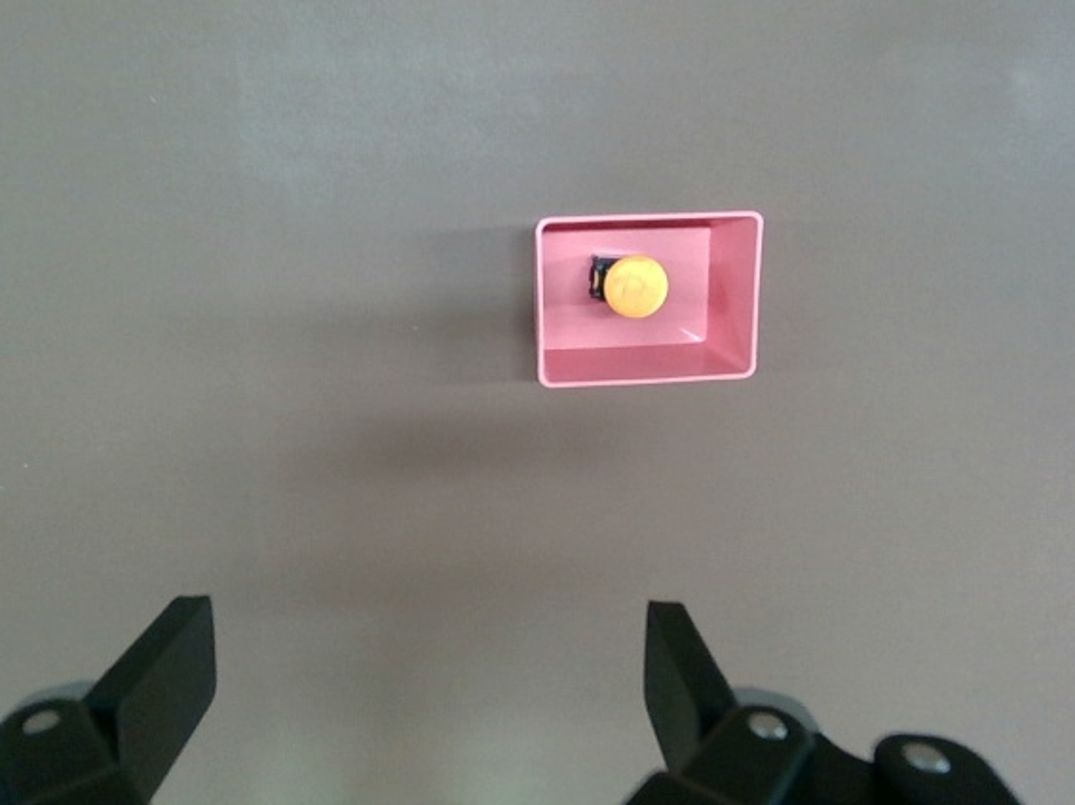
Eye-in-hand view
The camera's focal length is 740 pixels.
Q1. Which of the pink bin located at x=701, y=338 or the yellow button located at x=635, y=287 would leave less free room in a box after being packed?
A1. The pink bin

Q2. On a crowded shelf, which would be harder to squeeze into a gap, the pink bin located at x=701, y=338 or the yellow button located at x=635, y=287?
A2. The pink bin

